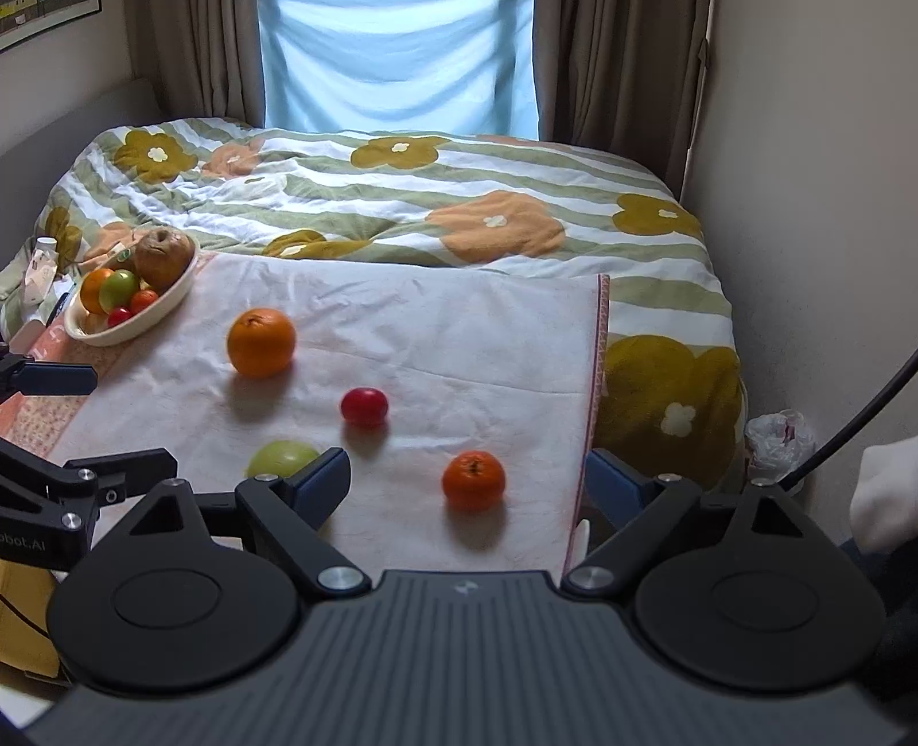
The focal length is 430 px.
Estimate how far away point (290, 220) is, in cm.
89.7
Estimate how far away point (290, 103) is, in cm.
146.9
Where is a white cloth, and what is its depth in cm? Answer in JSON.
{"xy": [486, 361], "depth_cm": 34.6}
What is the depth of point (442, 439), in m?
0.296
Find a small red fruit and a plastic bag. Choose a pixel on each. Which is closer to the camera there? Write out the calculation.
Small red fruit: pixel (365, 407), depth ≈ 29.1 cm
Plastic bag: pixel (782, 441), depth ≈ 57.9 cm
Comparison: 29.1 < 57.9
Closer to the camera: small red fruit
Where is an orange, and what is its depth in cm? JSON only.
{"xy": [263, 335], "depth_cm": 30.8}
